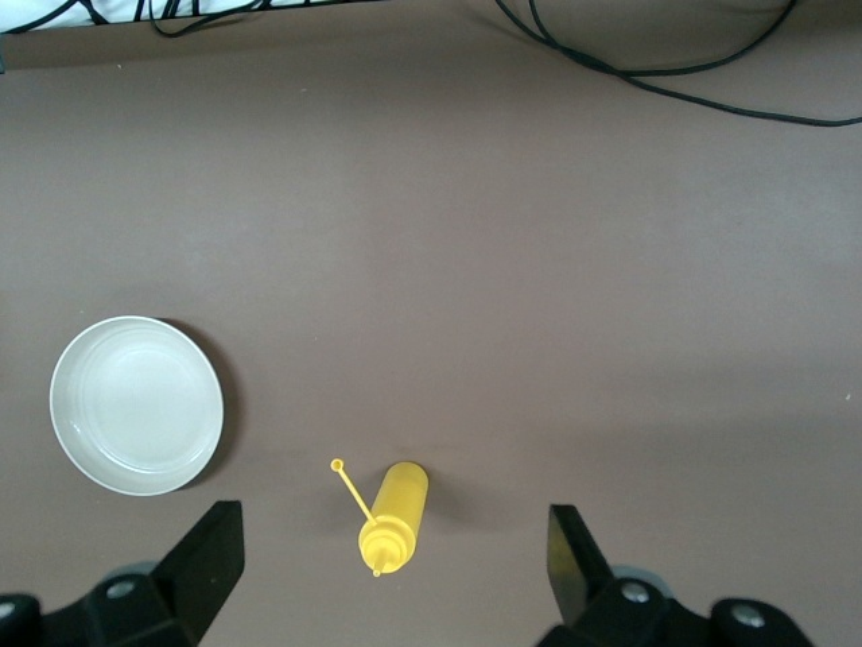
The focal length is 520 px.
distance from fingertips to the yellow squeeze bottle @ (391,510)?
293 millimeters
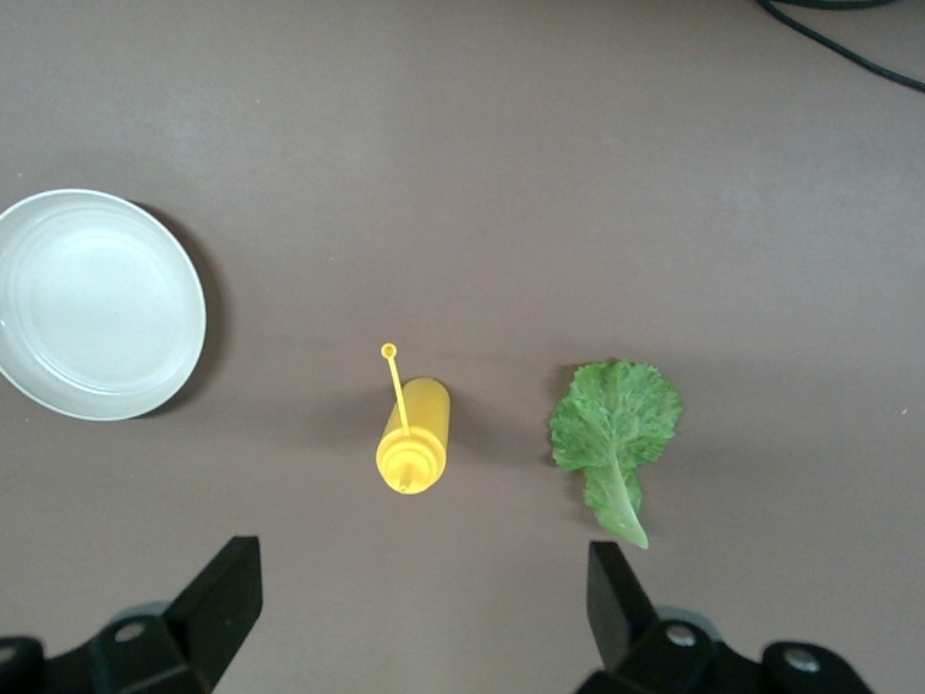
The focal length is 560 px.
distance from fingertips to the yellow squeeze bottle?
213 millimeters
